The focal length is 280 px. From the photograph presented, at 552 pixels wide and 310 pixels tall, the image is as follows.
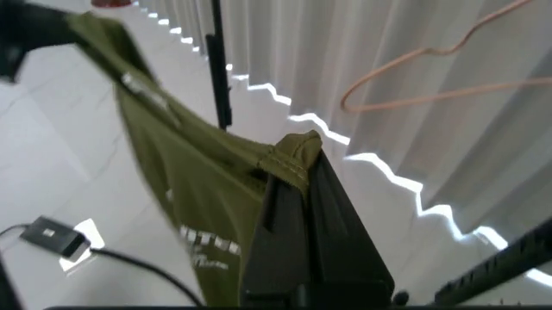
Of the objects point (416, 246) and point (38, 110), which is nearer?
point (416, 246)

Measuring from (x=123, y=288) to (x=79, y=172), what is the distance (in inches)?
25.49

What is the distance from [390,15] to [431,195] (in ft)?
2.470

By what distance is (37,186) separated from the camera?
1.250 metres

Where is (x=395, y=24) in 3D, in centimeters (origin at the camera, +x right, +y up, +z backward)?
(43.6, 47.5, -100.2)

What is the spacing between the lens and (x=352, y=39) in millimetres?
1166

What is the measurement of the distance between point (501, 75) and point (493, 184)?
399 millimetres

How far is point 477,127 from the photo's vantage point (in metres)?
0.954

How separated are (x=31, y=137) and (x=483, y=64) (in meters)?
2.032

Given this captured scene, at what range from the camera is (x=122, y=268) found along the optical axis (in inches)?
40.57

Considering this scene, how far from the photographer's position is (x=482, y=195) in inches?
41.47

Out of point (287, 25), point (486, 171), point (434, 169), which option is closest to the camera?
point (486, 171)

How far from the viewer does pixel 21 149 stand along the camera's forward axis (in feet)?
4.573

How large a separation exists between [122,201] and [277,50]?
3.637 ft

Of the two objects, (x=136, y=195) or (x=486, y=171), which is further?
(x=136, y=195)

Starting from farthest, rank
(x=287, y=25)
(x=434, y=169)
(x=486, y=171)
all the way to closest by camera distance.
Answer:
(x=287, y=25) > (x=434, y=169) > (x=486, y=171)

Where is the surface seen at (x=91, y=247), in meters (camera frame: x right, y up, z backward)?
(-0.713, -0.359, -1.078)

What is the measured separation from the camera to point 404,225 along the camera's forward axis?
1208 mm

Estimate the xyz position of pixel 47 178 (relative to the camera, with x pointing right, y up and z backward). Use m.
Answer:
(-1.055, -0.107, -1.283)

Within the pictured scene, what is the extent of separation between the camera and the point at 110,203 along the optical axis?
1.214 metres

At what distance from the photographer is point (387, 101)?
1194 millimetres

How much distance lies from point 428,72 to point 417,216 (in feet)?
2.053

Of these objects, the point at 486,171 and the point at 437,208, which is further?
the point at 437,208
